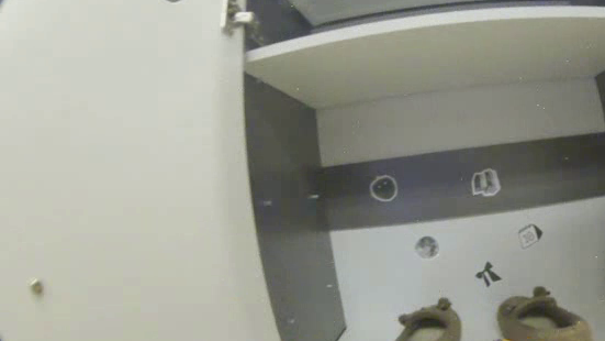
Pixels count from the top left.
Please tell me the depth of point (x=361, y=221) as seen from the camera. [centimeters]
58.4

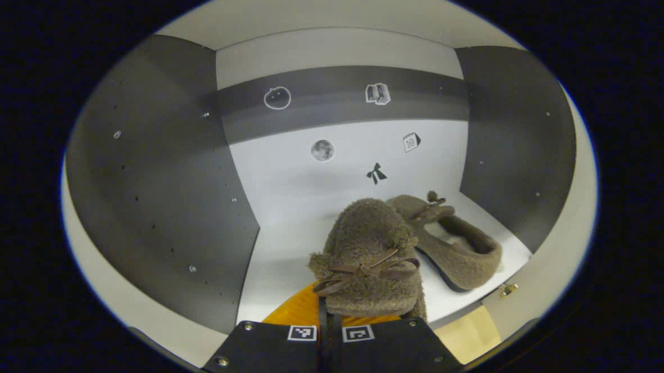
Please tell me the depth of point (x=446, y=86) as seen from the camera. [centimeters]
33.9

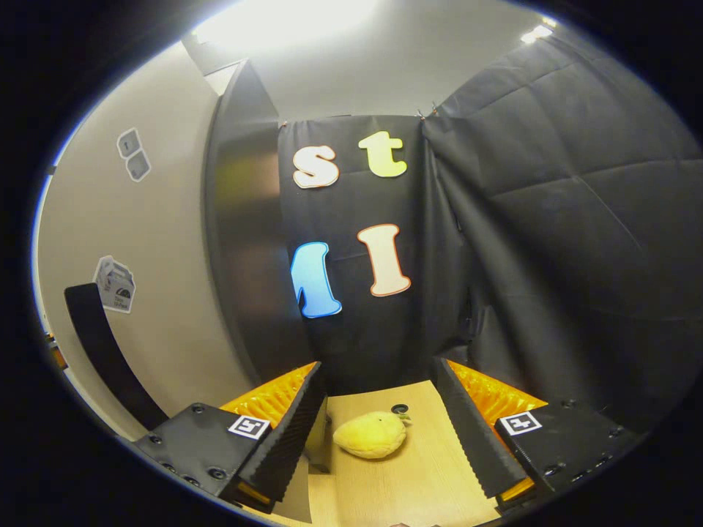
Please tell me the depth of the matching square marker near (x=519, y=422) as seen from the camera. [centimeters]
5.0

